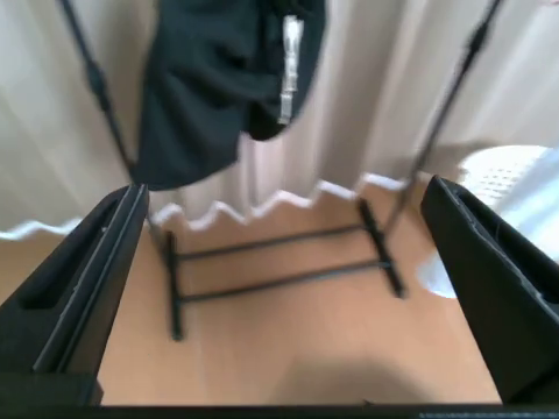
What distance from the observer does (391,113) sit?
1366 mm

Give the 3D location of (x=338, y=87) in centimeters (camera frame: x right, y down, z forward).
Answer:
(18.1, -38.0, 120.0)

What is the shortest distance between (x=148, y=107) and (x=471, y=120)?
125.2 centimetres

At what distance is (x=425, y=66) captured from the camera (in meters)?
1.20

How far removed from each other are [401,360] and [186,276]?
761 millimetres

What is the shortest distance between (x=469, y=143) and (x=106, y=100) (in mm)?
1346

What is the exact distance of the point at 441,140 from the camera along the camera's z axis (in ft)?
4.83

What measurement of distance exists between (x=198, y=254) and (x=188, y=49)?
100.5cm

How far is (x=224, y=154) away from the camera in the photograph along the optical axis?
2.333 feet

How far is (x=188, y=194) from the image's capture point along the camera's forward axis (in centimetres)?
129.8

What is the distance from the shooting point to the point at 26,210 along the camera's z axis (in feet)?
4.32

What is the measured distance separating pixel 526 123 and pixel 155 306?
5.023 ft

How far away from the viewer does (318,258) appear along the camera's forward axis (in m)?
1.42

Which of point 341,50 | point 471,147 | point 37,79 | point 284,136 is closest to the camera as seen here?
point 37,79

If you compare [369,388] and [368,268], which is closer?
[369,388]

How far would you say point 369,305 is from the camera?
4.317ft

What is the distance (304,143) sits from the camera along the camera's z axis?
1.28 meters

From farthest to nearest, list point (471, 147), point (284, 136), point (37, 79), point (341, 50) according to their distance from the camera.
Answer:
point (471, 147)
point (284, 136)
point (341, 50)
point (37, 79)

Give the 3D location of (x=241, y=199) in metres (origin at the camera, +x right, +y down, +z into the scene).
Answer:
(-0.139, -0.037, 1.387)

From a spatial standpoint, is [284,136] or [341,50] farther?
[284,136]

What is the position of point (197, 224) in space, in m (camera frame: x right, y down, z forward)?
(-0.318, 0.055, 1.459)

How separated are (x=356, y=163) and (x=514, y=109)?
587 millimetres

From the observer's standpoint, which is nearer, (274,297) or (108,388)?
(108,388)
